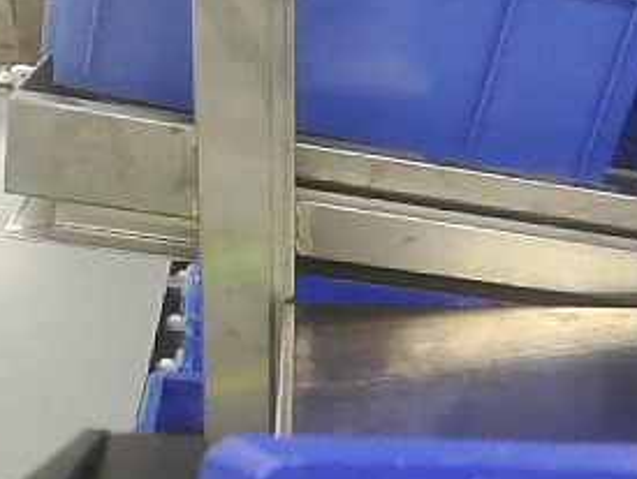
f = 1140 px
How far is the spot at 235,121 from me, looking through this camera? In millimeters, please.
723 millimeters
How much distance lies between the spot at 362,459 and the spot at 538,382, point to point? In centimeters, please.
62.2 centimeters
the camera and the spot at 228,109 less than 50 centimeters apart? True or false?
false
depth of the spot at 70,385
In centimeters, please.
211.3 centimeters
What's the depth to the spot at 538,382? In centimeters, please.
69.3 centimeters
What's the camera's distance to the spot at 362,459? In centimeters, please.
8.9 centimeters
